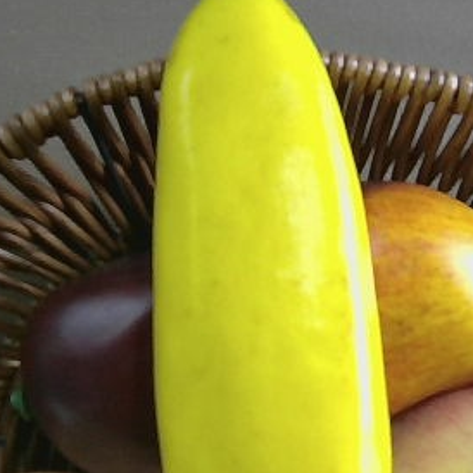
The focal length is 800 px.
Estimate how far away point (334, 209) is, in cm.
13.9
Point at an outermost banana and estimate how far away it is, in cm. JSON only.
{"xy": [271, 409], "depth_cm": 12.9}
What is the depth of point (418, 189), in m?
0.190
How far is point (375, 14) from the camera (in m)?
0.232
